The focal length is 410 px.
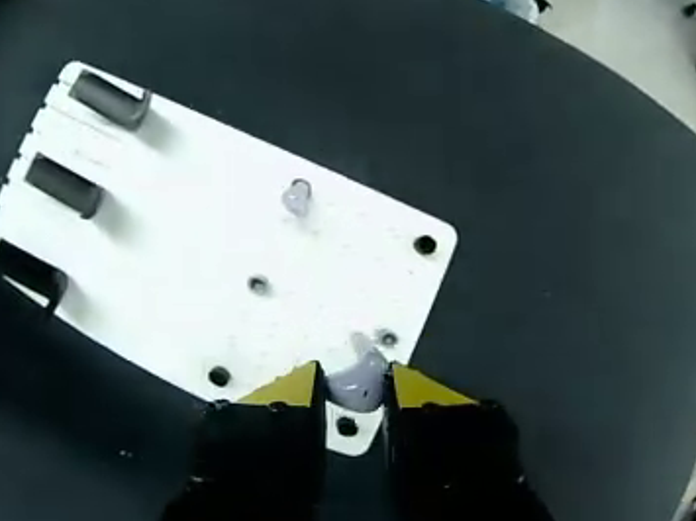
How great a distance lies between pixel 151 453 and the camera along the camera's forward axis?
0.231 meters

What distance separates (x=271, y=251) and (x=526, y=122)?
0.665 feet

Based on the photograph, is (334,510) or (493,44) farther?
(493,44)

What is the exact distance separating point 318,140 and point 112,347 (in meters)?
0.186

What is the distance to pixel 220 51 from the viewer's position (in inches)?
9.66

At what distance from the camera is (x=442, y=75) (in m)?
0.265

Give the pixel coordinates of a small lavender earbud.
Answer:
(351, 371)

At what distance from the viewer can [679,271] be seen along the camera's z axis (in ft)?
0.951

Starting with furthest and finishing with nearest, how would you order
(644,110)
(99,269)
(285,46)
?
(644,110) → (285,46) → (99,269)

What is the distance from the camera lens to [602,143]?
0.282 m

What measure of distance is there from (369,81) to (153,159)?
15.0 cm

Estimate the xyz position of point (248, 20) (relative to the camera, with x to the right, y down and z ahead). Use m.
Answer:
(-0.072, -0.167, 0.249)

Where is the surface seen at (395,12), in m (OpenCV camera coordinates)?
(0.034, -0.181, 0.263)

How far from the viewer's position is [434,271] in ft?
0.823

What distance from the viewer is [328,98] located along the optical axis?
25.4cm

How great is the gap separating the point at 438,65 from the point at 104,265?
0.261 metres

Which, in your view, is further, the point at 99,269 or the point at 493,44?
the point at 493,44

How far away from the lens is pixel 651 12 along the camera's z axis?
1.258 m
